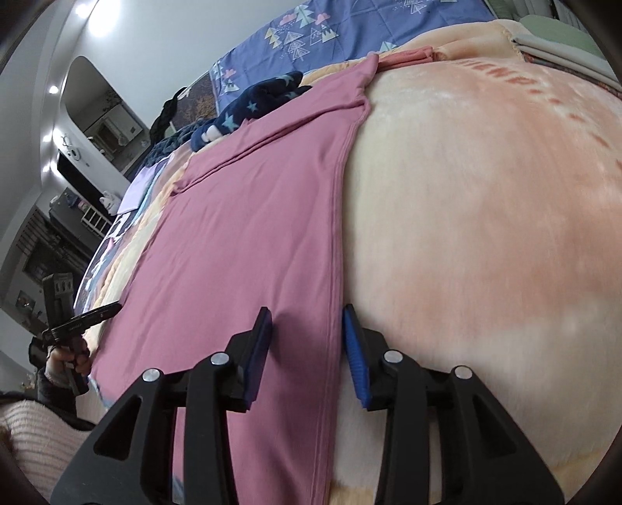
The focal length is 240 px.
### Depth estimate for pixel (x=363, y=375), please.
Pixel (x=363, y=375) sits about 72 mm away.

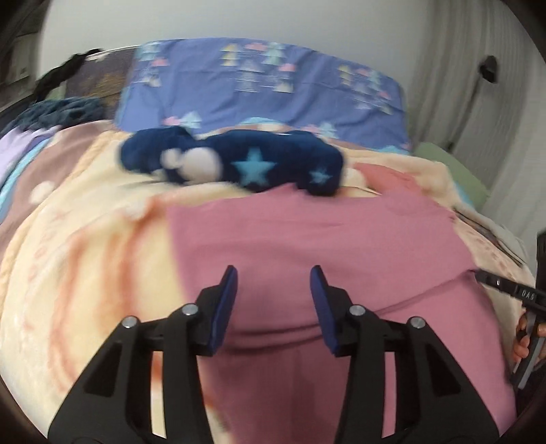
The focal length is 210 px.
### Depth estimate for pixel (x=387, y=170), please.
Pixel (x=387, y=170) sits about 535 mm away.

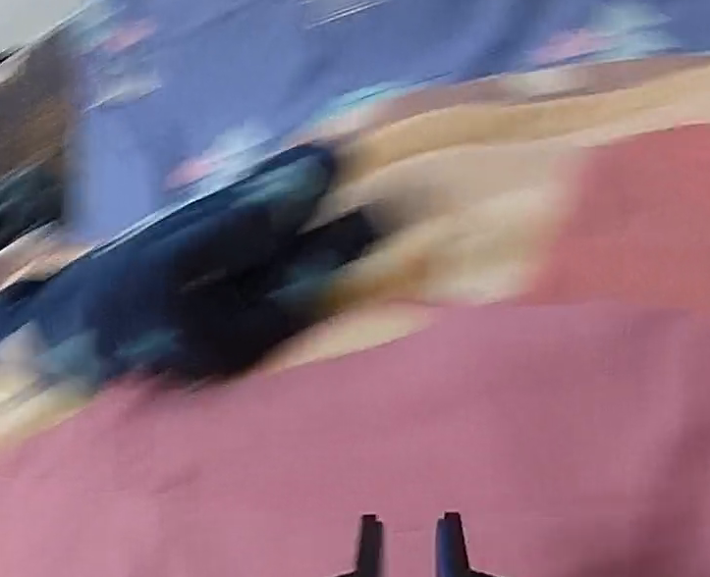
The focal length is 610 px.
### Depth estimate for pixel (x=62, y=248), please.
Pixel (x=62, y=248) sits about 819 mm away.

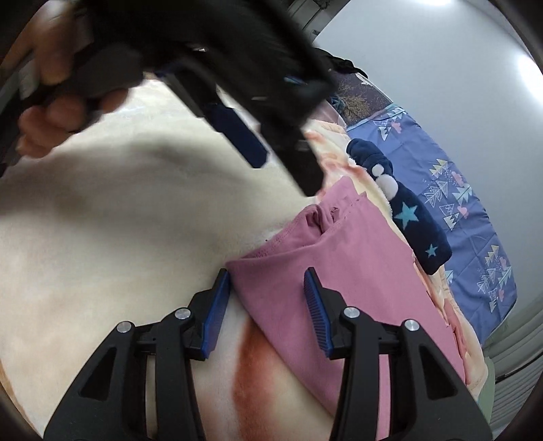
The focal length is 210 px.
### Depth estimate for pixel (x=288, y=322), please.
Pixel (x=288, y=322) sits about 105 mm away.

